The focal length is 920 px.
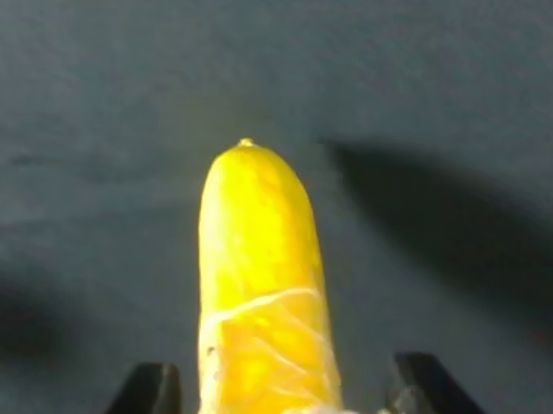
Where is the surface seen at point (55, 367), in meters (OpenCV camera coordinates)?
(-0.083, 0.061, 0.348)

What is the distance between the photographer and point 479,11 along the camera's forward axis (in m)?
0.276

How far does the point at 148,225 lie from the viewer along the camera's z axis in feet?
1.063

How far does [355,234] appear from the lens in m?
0.298

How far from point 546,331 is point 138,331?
14.0cm

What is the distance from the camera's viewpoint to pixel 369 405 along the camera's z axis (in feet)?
0.993

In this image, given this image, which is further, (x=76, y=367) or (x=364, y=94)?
(x=76, y=367)

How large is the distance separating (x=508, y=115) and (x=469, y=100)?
0.041 ft

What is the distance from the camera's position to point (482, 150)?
28.1 centimetres

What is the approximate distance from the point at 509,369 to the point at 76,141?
0.167 m

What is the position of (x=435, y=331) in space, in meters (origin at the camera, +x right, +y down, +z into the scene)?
(0.050, 0.039, 0.293)

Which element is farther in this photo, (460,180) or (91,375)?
(91,375)

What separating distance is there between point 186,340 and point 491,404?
0.104 metres

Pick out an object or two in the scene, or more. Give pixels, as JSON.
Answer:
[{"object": "banana", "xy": [259, 304]}]

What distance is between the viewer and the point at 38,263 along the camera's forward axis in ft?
1.129

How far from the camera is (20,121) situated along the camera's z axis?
1.113 feet

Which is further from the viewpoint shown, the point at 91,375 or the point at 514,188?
the point at 91,375

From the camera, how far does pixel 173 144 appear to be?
0.317 m
